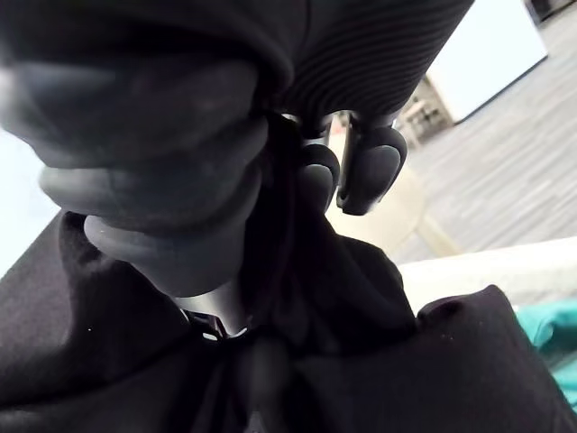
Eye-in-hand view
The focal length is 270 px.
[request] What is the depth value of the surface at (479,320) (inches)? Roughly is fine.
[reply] 3 in.
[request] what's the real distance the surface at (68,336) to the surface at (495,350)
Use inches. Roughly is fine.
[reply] 4 in.
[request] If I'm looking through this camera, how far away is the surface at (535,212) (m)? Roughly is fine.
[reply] 0.98 m.
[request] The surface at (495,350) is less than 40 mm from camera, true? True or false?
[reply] False.
